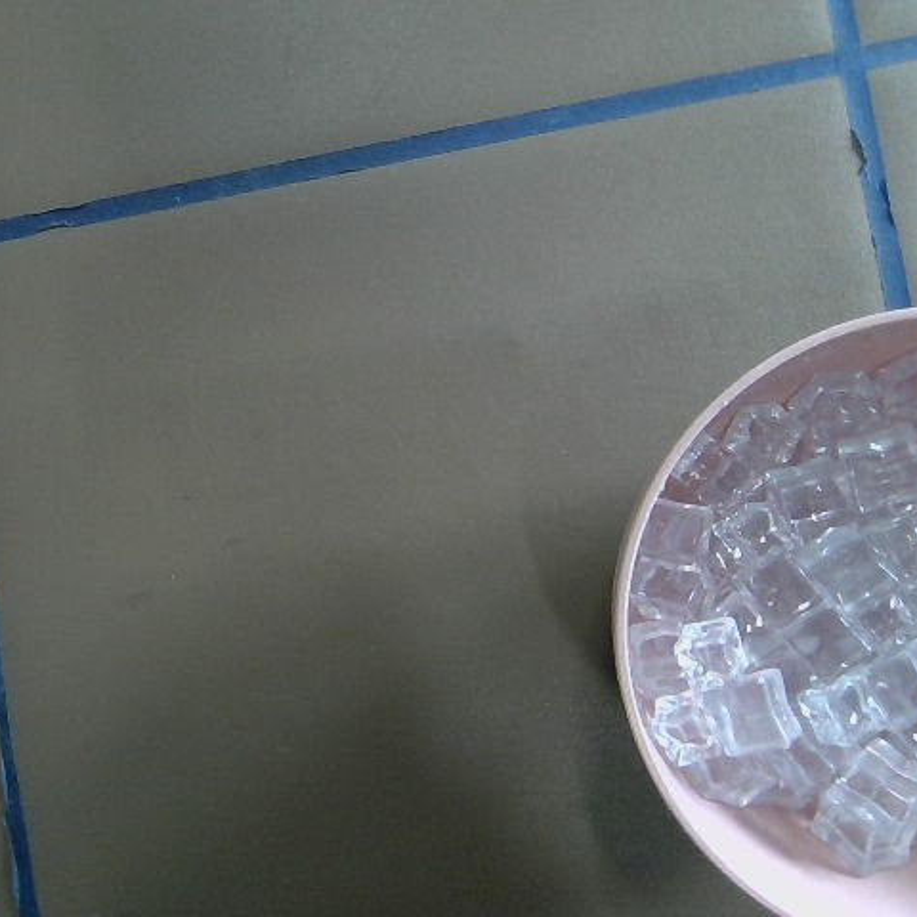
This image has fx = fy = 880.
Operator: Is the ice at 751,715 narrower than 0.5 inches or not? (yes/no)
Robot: No.
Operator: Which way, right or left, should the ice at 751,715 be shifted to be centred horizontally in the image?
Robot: Left.
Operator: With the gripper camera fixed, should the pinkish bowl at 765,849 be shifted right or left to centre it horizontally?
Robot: Left.
